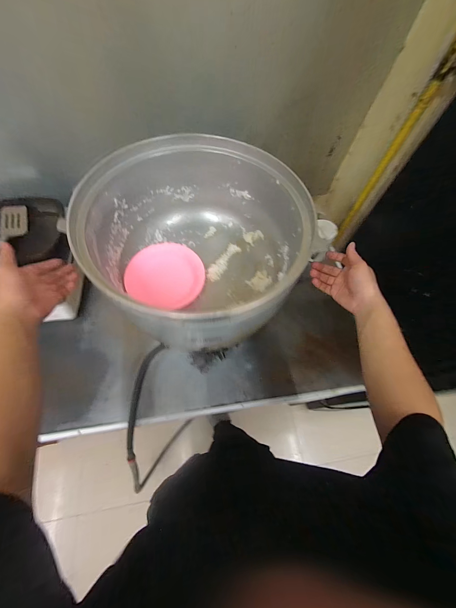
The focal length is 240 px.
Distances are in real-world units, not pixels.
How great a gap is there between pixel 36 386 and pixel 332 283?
1.874 feet

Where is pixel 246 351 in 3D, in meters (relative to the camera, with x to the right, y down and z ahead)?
(0.058, 0.151, 0.754)

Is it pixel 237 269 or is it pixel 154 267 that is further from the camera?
pixel 237 269

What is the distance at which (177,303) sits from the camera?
607 millimetres

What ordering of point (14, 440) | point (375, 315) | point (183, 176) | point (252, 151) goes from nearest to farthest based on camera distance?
point (14, 440) → point (375, 315) → point (252, 151) → point (183, 176)

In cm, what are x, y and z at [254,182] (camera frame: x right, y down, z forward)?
(6.8, -31.4, 61.3)

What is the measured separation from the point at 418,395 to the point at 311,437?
356 mm

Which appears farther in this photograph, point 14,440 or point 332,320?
point 332,320

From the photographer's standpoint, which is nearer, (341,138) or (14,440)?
(14,440)

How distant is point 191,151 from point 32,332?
20.76 inches

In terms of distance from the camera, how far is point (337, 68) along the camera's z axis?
2.271 feet

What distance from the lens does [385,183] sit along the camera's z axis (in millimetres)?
714

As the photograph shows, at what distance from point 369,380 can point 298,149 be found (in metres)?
0.850

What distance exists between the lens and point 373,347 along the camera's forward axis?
43.7 centimetres

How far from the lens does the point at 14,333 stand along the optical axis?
34.9 centimetres

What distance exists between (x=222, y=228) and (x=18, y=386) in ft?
1.927

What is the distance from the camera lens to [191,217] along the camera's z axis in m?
0.701

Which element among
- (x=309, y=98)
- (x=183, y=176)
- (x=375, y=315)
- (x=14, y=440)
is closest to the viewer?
(x=14, y=440)

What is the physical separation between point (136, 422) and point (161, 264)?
42.3 cm

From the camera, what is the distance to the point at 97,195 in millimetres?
496

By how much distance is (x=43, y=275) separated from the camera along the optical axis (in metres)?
0.435

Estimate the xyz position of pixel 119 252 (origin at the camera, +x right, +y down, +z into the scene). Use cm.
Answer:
(-27.3, -13.0, 59.6)

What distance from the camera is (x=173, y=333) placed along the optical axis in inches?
24.08
